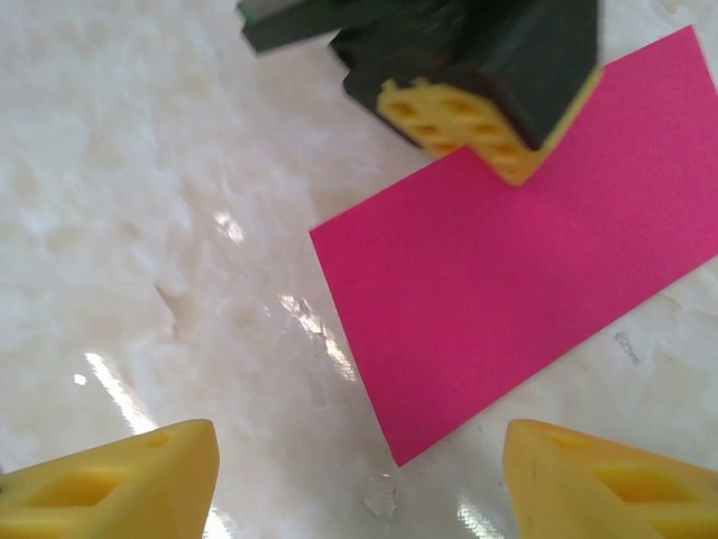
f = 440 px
### How much distance separates the camera from pixel column 375, row 517? No need to be exact.
Around 6 in.

### Distance of pixel column 332, row 145 from the lens? No need to be exact.
Pixel column 332, row 145 sits about 8 in away.

### Pixel column 48, row 60 is it farther from camera than pixel column 353, row 506? (yes/no)
yes

